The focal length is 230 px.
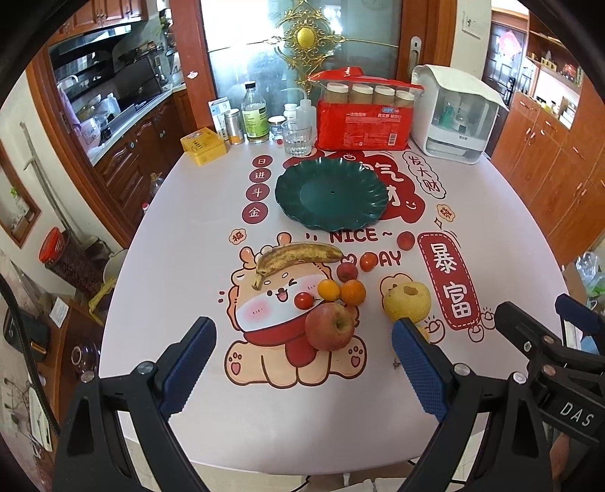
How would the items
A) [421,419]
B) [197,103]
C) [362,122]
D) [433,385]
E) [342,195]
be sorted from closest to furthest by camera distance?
[433,385], [421,419], [342,195], [362,122], [197,103]

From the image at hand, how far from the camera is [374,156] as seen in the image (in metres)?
0.596

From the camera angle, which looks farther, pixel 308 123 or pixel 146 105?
pixel 146 105

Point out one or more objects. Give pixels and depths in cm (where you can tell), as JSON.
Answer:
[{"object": "red apple", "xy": [330, 326], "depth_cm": 28.2}, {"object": "empty dark green plate", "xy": [332, 193], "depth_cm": 49.5}, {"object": "spotted banana", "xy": [297, 258], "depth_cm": 37.8}, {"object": "glass", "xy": [297, 139]}, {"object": "yellow pear", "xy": [407, 299], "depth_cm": 29.2}, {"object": "yellow box", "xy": [203, 145], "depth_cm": 58.6}]

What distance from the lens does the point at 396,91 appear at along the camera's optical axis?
0.474m

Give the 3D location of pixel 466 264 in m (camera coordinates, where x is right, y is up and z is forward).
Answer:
(0.335, -0.016, 0.385)

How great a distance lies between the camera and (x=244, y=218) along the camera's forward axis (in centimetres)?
46.8

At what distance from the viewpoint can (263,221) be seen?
46.1 cm

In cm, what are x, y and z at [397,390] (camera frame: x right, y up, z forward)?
(13.8, -19.2, 27.3)

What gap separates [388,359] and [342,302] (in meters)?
0.116

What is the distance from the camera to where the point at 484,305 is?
1.087 feet

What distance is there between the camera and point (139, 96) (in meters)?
1.223

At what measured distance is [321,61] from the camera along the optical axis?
527mm

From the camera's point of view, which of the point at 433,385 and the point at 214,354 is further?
the point at 214,354

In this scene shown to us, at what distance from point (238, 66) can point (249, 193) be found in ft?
1.506

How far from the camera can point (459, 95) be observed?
42.0 cm

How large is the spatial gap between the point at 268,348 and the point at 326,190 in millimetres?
347

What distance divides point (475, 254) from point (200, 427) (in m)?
0.600
